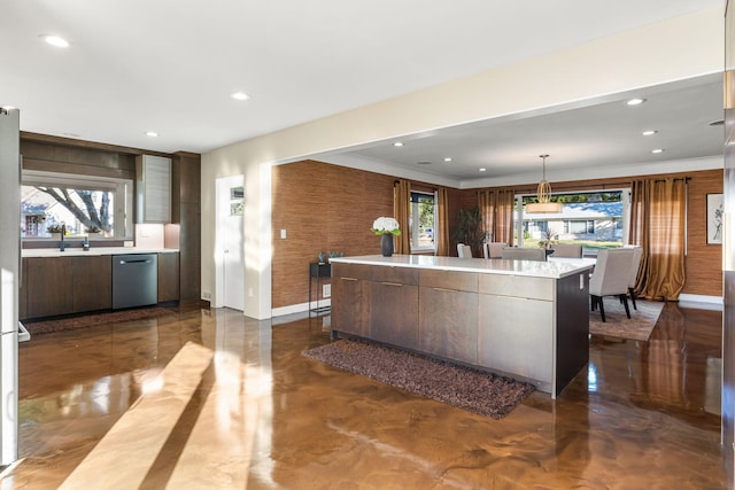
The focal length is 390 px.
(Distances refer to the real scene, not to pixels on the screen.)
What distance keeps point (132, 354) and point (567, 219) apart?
316 inches

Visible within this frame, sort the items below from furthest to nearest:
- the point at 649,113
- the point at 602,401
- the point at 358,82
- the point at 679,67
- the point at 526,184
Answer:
1. the point at 526,184
2. the point at 649,113
3. the point at 358,82
4. the point at 602,401
5. the point at 679,67

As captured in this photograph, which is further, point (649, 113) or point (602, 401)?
point (649, 113)

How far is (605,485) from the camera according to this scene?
6.04 feet

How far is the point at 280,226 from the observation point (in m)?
5.50

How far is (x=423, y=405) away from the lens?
2.70 metres

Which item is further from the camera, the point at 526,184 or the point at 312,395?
the point at 526,184

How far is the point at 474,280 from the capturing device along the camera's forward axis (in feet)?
10.5

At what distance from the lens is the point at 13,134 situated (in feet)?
6.78

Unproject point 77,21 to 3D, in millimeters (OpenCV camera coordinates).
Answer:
(-1777, -1372, 2408)

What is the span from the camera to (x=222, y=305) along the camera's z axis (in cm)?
618

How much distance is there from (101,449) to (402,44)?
3.07 meters

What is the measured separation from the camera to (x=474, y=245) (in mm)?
9078

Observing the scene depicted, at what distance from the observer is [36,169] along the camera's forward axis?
5391 mm

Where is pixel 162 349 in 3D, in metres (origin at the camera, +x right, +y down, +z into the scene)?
(-2.07, 1.06, 3.98)

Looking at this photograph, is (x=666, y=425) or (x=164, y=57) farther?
(x=164, y=57)

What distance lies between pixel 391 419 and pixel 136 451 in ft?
4.75

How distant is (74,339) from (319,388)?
3.16 meters

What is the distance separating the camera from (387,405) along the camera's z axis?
2699 mm

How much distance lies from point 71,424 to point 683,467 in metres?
3.45

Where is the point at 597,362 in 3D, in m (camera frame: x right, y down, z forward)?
(2.13, 1.08, 3.64)

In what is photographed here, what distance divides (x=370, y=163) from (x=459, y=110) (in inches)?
148

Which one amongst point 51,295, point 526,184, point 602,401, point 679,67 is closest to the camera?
point 679,67
